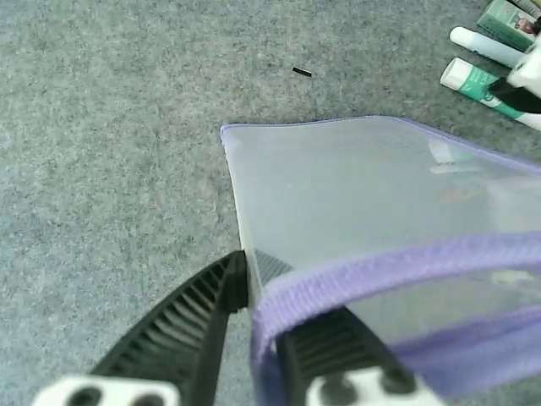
Looking at this photo, is point <184, 370> or point <452, 34> farther from where the picture was taken? Reply in plain English.
Of point <184, 370> and point <452, 34>, the one with the larger depth is point <452, 34>.
What distance is point <470, 24> from the camera at? Reply in plain English.
Measured from the camera, point <470, 24> is 11.4 inches away.
Determine the distance from point <184, 370> to point <87, 276>. Reply in plain English.
The estimated distance from point <87, 276> to point <184, 370> is 9.1 inches.
I need to know: is point <518, 133> over 20 inches from the camera? Write 1 for yes and 0 for no.
0
What is the true 3D distance from point <109, 17> to point <452, 34>? Reply in plain English.
Going straight from point <109, 17> to point <452, 34> covers 10.2 inches.
please estimate depth for point <109, 17>
Reply in plain English.
The distance between the lens and point <109, 17> is 11.6 inches.
How far is point <104, 250> from where the picture was taken? Reply in plain English.
The distance between the lens and point <104, 250> is 11.1 inches.
How far off is point <87, 276> from whoever took this picture? Reply in plain English.
Looking through the camera, point <87, 276> is about 11.0 inches away.
